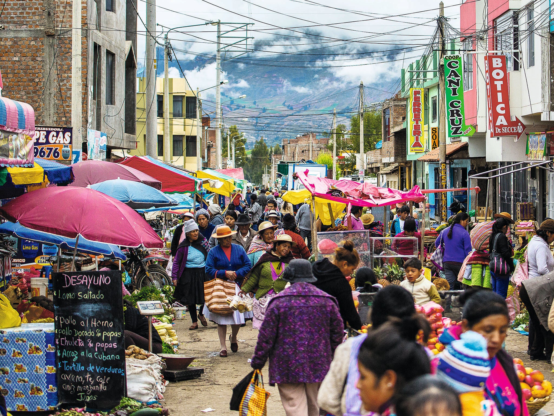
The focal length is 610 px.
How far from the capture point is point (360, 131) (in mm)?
39312

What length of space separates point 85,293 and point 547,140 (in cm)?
1400

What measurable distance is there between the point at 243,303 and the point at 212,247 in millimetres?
3398

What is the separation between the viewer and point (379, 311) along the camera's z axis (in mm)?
3869

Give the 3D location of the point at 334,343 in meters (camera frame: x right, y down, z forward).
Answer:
(0.49, 1.15, 5.15)

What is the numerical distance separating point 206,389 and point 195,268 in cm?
376

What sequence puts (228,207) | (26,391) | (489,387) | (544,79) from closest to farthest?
(489,387)
(26,391)
(544,79)
(228,207)

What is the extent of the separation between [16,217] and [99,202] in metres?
0.91

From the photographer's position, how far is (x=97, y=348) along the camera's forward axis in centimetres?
645

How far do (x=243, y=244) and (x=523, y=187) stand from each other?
426 inches

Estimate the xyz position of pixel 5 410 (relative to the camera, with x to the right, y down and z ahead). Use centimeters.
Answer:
(-253, 188, 565)

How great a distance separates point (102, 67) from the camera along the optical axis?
20.6 m

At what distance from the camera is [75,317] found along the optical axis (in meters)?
6.50

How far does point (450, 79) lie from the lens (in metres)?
22.1

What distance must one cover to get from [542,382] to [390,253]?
21.2ft

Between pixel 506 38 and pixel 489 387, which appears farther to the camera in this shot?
pixel 506 38

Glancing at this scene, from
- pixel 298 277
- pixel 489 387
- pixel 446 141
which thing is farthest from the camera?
pixel 446 141

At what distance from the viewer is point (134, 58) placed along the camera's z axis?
2661 cm

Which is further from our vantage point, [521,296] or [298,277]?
[521,296]

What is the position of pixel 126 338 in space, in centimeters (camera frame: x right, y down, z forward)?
(-191, 166, 768)

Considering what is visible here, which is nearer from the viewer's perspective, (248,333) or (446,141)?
(248,333)

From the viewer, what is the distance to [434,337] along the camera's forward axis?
6.08 meters

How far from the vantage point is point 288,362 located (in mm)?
5055
